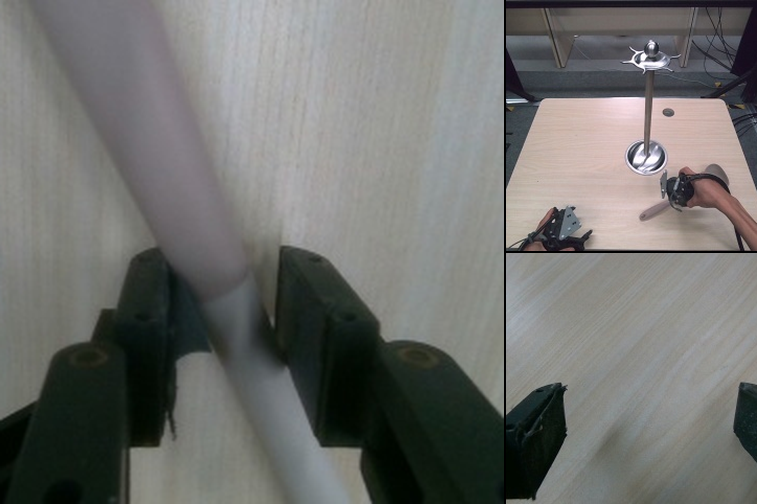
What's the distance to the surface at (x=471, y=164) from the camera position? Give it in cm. It's about 12.5 cm away.
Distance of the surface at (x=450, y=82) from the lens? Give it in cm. Depth: 11.7 cm.
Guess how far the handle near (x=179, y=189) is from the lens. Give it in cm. 8.2 cm from the camera.
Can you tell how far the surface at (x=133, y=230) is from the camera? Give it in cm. That's 10.4 cm.
